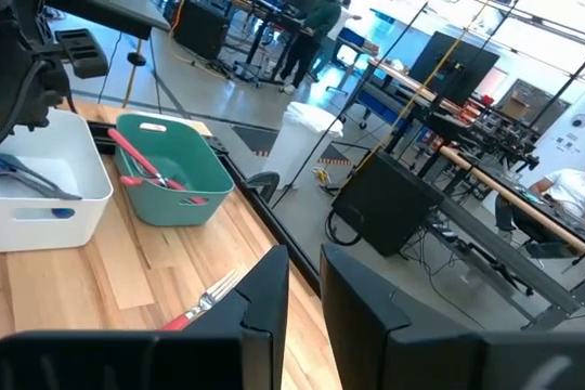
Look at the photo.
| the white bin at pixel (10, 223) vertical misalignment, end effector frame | 9.0 centimetres down |
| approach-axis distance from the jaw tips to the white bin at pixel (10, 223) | 21.6 centimetres |
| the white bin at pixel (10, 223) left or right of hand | left |
